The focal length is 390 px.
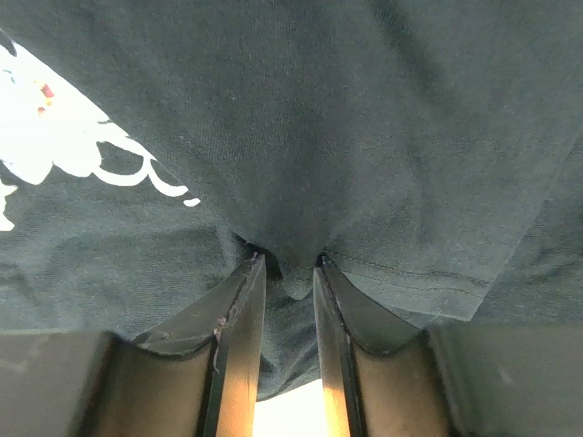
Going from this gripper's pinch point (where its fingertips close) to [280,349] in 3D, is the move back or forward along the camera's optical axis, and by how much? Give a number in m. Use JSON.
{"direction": "forward", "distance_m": 0.022}

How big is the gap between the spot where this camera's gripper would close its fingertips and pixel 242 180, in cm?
3.8

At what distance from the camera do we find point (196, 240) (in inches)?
6.23

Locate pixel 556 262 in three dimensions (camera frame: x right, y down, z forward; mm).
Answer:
(108, 18, 159)

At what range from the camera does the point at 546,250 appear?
159 mm

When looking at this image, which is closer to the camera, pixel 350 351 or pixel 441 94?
pixel 350 351

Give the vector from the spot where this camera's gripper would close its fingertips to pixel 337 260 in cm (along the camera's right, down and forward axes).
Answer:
(2.0, 0.0, 0.6)

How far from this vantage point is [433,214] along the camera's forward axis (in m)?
0.150

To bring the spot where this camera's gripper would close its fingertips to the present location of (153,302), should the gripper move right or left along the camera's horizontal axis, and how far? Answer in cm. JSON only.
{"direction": "left", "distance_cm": 5.8}

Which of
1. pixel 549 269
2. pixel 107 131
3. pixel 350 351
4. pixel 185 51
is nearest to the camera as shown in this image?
pixel 350 351

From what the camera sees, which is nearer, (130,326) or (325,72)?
(325,72)

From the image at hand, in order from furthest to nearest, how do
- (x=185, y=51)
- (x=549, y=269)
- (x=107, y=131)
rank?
(x=549, y=269) > (x=107, y=131) > (x=185, y=51)

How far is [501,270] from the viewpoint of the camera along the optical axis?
163mm

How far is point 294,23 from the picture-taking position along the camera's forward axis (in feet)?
0.358

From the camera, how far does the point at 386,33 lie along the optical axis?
0.115 meters

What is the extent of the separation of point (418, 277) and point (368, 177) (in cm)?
5.0

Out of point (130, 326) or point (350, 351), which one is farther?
point (130, 326)

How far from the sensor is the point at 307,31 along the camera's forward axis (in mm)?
111

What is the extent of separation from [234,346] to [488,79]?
111 millimetres

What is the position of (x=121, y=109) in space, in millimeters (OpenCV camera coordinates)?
(-52, -33, 118)

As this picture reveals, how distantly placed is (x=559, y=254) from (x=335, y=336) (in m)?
0.132

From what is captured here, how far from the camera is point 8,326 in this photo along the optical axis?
0.587 ft

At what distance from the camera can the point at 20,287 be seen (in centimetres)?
16.9

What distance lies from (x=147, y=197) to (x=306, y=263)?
0.065m

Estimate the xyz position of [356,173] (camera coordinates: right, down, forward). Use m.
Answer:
(0.023, -0.016, 0.138)

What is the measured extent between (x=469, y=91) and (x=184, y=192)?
0.337 feet

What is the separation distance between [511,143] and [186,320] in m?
0.122
